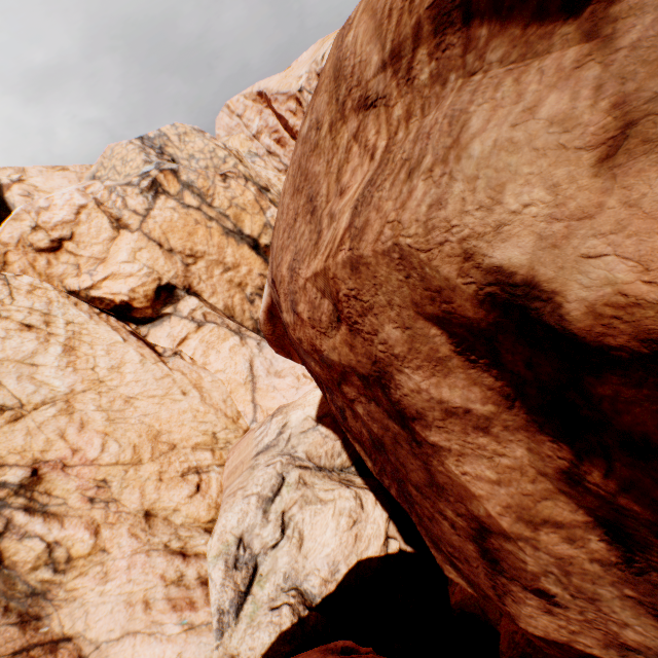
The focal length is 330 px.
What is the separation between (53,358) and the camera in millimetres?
15961

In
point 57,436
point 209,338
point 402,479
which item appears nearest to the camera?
point 402,479

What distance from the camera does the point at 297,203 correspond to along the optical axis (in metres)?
4.48

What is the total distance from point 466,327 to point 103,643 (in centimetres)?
1432

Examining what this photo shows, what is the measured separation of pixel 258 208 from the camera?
2712 centimetres

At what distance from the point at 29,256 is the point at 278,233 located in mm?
21795

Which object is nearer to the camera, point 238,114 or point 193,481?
point 193,481

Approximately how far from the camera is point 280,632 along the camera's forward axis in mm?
9492

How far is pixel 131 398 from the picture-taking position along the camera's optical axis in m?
16.4

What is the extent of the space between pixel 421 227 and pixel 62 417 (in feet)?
58.2

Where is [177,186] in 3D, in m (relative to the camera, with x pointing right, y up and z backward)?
(-10.76, 10.10, -23.34)

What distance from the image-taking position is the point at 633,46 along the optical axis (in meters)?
1.51

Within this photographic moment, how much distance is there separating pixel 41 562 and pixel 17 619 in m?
1.56

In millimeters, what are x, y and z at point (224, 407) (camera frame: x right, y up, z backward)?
(-5873, -4426, -18516)

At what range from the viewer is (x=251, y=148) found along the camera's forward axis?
4169 centimetres

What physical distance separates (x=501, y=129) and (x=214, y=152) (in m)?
30.8

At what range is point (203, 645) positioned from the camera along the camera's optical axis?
9.75 m

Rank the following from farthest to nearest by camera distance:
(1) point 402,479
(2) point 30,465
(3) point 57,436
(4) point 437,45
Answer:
(3) point 57,436, (2) point 30,465, (1) point 402,479, (4) point 437,45

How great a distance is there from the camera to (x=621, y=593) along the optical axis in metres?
2.46

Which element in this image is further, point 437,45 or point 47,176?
point 47,176

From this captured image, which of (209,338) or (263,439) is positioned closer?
(263,439)

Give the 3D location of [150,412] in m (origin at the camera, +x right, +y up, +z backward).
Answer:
(-8.87, -4.17, -16.36)

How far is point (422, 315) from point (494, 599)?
3549 mm
